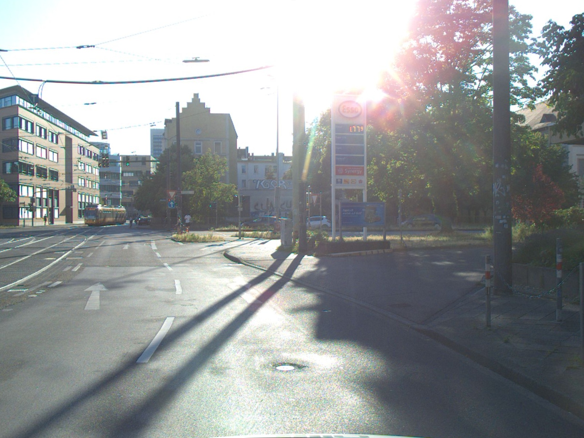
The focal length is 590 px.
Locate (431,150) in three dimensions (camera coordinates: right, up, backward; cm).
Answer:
(916, 426, -3866)

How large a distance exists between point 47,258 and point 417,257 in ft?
48.5

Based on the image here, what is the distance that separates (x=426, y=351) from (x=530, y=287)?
17.6 feet

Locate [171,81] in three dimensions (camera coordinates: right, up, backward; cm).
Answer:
(-477, 517, -2330)

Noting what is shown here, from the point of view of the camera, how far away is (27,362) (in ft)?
21.0

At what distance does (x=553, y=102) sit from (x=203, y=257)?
51.5 ft

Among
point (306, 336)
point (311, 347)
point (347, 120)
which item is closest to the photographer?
point (311, 347)

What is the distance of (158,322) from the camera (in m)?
9.07

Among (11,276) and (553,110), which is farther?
(11,276)

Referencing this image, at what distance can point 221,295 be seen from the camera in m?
12.3

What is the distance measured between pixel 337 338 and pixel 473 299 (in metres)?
3.90

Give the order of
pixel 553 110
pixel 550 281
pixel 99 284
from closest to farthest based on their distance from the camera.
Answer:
1. pixel 550 281
2. pixel 553 110
3. pixel 99 284

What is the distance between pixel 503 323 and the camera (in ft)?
27.0

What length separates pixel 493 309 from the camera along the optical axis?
944 cm

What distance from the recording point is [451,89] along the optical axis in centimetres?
3743

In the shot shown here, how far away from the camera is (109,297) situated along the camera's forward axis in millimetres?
12130

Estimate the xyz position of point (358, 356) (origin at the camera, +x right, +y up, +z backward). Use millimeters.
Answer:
(780, -1523, -6886)

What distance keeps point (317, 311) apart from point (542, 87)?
6302 mm

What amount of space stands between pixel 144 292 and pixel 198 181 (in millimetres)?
63918

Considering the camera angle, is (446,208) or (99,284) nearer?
(99,284)

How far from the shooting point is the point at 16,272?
17785mm

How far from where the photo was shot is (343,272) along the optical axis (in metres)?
16.5

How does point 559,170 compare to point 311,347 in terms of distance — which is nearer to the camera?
point 311,347
